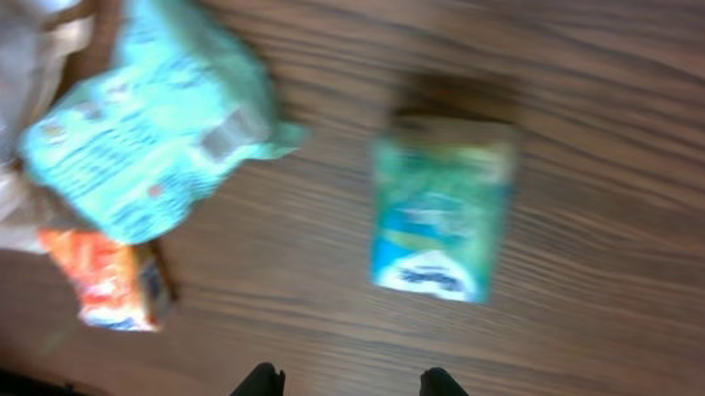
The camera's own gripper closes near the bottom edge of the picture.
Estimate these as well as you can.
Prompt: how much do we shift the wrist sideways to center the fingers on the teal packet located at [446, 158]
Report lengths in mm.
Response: right 29

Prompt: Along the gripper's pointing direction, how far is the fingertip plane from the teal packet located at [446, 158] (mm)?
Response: 74

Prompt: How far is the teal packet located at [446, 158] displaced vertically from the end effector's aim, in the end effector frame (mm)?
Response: up 33

